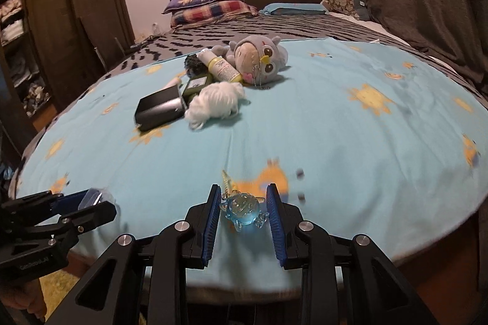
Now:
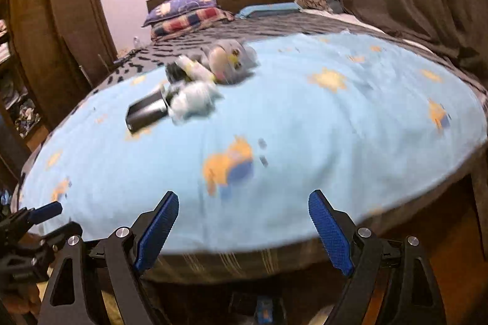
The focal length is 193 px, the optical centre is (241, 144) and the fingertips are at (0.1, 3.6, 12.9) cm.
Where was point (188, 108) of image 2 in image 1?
[209, 112]
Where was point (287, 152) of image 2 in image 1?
[327, 186]
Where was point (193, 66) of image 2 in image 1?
[217, 62]
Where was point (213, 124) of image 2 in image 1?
[238, 136]
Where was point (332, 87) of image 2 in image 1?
[374, 109]
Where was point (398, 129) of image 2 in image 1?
[438, 168]
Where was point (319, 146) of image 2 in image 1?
[362, 183]
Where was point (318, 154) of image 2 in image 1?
[360, 193]
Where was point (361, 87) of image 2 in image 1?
[404, 113]
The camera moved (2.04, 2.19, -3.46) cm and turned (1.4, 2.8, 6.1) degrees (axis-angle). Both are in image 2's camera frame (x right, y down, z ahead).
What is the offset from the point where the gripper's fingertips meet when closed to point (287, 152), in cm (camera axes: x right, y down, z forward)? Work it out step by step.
Match in image 1: (327, 186)
Lens distortion: too large to triangulate
Depth by eye ~ 16.5 cm
Right of the camera = (x - centre x) * depth / focal length = (287 - 241) * 16.5 / 193 = 3.9 cm
Down from the camera = (y - centre y) * depth / focal length = (152 - 144) * 16.5 / 193 = 0.7 cm
From the fingertips = (right, down, depth) - fingertips = (3.9, 0.7, 16.5) - (0.1, 3.6, 12.9) = (3.8, -2.9, 3.6) cm
Between the fingers? no
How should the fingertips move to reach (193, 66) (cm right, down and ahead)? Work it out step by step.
Match in image 1: (217, 62)
Lens distortion: small
With the camera's turn undone = (217, 62) rotated by (-1.4, -2.8, -6.1) degrees = (199, 70)
Disparity in x = 199 - 193 = 6 px, too small to triangulate
Depth by eye ~ 30.8 cm
Right of the camera ~ -8.4 cm
Down from the camera ~ -13.5 cm
From the fingertips = (right, down, depth) - fingertips = (-8.4, -13.5, 30.8) - (0.1, 3.6, 12.9) = (-8.5, -17.1, 17.9) cm
Between the fingers? no
